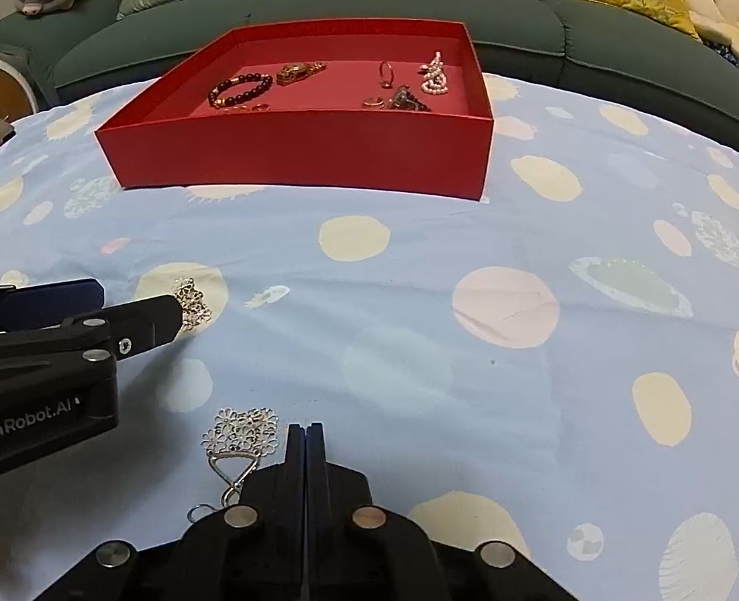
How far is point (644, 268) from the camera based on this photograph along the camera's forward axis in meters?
0.187

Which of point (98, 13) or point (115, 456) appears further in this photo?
point (98, 13)

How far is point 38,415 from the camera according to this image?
64 mm

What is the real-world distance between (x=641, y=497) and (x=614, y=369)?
0.178ft

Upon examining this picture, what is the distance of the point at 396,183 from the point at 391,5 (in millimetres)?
772

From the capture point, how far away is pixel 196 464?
129mm

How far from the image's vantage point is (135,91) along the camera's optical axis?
0.386 metres

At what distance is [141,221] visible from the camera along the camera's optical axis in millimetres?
222

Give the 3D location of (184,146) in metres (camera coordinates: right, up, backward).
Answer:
(-0.106, 0.094, -0.215)

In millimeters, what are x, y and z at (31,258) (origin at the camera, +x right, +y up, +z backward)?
(-224, 33, -209)

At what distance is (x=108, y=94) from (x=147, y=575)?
546 mm

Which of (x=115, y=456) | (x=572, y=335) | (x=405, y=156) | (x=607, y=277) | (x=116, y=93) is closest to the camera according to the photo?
(x=115, y=456)

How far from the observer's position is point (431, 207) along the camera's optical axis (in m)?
0.215

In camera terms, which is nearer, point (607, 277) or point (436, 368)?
point (436, 368)

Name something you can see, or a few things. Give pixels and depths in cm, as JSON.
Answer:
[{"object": "cloth-covered table", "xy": [439, 321], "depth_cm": 16.8}]

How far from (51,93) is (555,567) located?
154.0 centimetres

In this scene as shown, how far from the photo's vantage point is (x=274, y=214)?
215 millimetres

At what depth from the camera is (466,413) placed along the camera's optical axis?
0.465 feet
